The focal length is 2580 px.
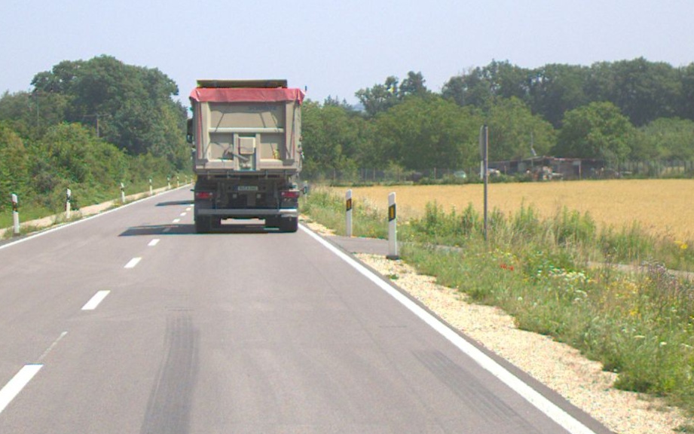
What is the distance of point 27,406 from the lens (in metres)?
16.4

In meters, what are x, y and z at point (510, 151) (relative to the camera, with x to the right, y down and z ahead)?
(2.93, -1.16, 46.29)

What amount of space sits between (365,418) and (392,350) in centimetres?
559

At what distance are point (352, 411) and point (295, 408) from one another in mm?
447

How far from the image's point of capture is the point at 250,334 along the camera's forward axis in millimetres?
23408

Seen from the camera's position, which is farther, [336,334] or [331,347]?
[336,334]

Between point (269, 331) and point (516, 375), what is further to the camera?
point (269, 331)

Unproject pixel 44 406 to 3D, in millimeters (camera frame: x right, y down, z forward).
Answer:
(-1909, 1192, 16263)

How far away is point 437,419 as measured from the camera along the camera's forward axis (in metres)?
15.8

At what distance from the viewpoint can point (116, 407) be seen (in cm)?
1636

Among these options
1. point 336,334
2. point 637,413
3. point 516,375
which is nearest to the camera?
point 637,413

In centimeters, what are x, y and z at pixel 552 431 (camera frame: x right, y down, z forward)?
(120, 125, 1515)

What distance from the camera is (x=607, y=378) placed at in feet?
65.1

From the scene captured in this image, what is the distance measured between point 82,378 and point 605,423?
4552 millimetres

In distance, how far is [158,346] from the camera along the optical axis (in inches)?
862

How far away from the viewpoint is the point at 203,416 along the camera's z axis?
15.7 metres

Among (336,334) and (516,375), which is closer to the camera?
(516,375)

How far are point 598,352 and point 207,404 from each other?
7.07 metres

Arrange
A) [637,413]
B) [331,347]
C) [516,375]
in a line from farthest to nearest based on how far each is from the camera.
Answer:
[331,347]
[516,375]
[637,413]

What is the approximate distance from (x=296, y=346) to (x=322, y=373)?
258 cm

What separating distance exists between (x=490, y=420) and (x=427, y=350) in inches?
223

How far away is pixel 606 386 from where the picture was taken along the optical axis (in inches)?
744

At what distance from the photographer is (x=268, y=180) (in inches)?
2360
